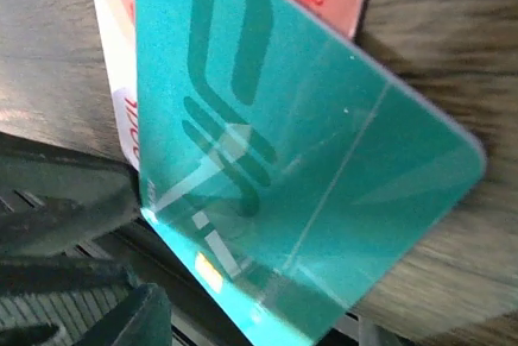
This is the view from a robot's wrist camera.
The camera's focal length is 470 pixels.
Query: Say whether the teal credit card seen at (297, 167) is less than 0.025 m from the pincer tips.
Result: no
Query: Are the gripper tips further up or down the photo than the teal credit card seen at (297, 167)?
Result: down
